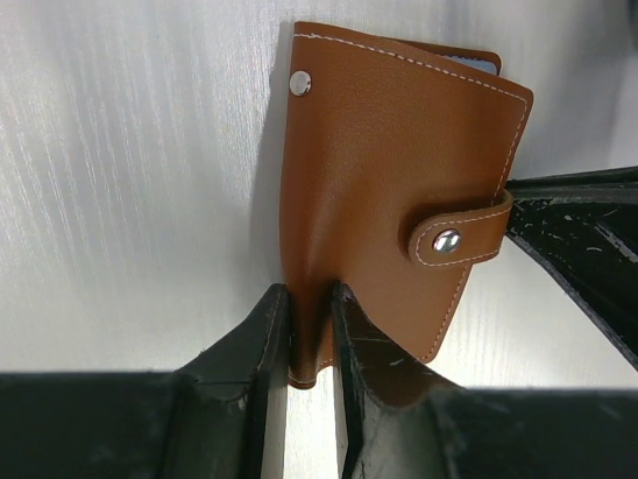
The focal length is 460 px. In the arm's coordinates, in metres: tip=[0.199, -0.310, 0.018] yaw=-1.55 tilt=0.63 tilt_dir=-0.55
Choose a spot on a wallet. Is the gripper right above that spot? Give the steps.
Wallet: pixel (403, 131)
Going straight down, the gripper lands at: (310, 295)
Error right in the picture ≈ 0.026 m
Error up in the picture ≈ 0.053 m
Picture right, in the arm's axes = (cos(yaw), sin(yaw)) = (cos(-1.55), sin(-1.55)) = (0.021, -1.000)
Picture up, in the arm's axes = (-sin(yaw), cos(yaw)) = (1.000, 0.021)
Move = error right × picture right + error up × picture up = 0.026 × (0.021, -1.000) + 0.053 × (1.000, 0.021) = (0.054, -0.025) m
Goal = tip + move = (0.199, -0.310) + (0.054, -0.025) = (0.253, -0.335) m
Distance to move = √(0.054² + (-0.025)²) = 0.060 m
Lined up (within 0.02 m)? 0.060 ≥ 0.02, so no
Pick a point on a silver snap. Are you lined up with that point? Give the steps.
Silver snap: pixel (299, 84)
Going straight down, the gripper lands at: (310, 295)
Error right in the picture ≈ -0.005 m
Error up in the picture ≈ 0.066 m
Picture right, in the arm's axes = (cos(yaw), sin(yaw)) = (cos(-1.55), sin(-1.55)) = (0.021, -1.000)
Picture up, in the arm's axes = (-sin(yaw), cos(yaw)) = (1.000, 0.021)
Move = error right × picture right + error up × picture up = -0.005 × (0.021, -1.000) + 0.066 × (1.000, 0.021) = (0.066, 0.006) m
Goal = tip + move = (0.199, -0.310) + (0.066, 0.006) = (0.265, -0.304) m
Distance to move = √(0.066² + 0.006²) = 0.066 m
Lined up (within 0.02 m)? 0.066 ≥ 0.02, so no
